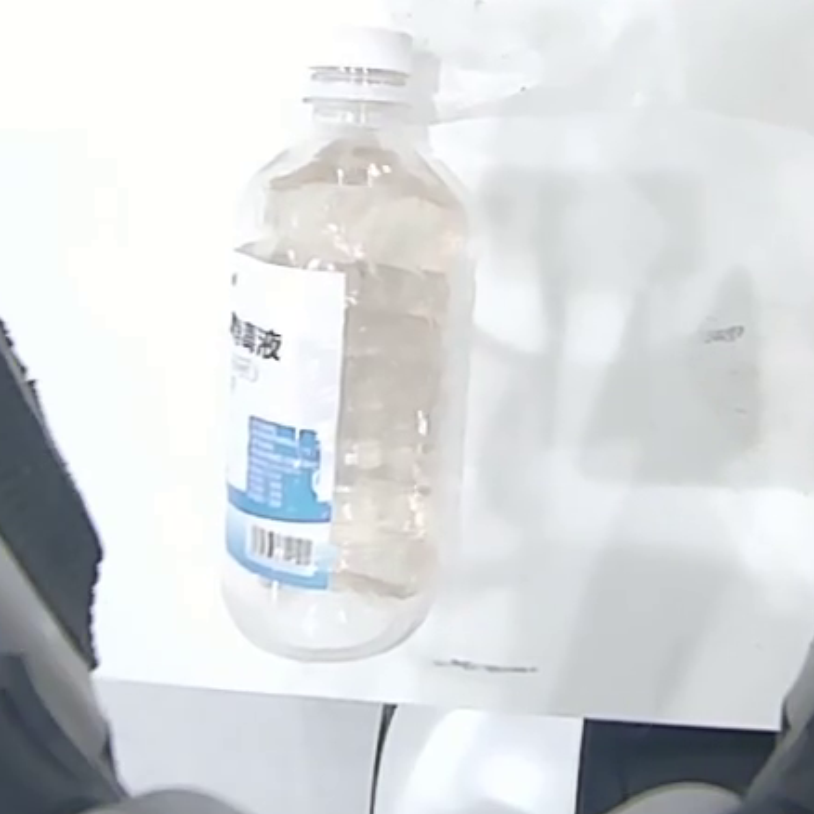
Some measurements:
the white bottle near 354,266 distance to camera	24 cm
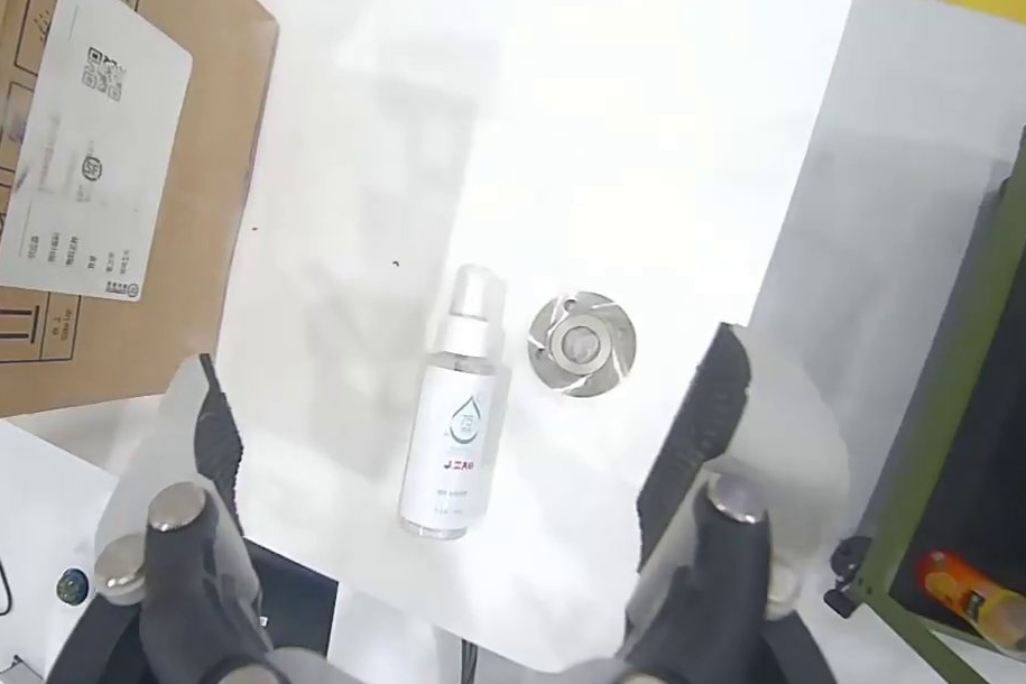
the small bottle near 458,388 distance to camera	27 cm
